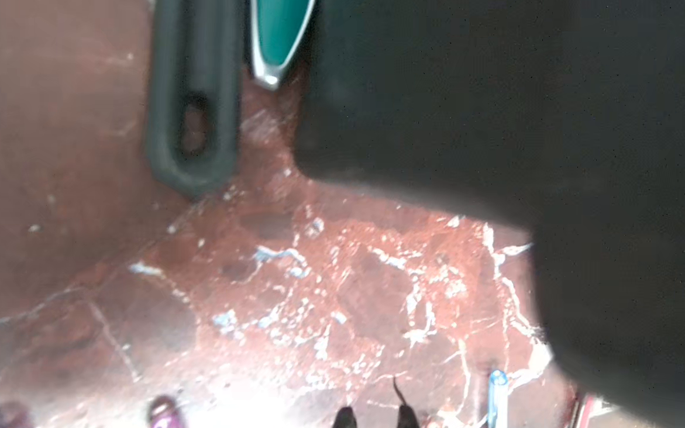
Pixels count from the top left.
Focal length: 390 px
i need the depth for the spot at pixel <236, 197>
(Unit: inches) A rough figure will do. 5 inches.
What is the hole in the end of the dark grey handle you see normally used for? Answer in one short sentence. It is normally used for hanging the utensil up.
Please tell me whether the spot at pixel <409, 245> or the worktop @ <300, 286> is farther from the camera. The spot at pixel <409, 245>.
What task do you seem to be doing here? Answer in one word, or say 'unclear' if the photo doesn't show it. Unclear
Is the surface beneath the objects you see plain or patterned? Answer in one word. Patterned
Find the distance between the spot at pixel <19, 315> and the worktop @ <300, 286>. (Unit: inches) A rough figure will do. 3 inches.
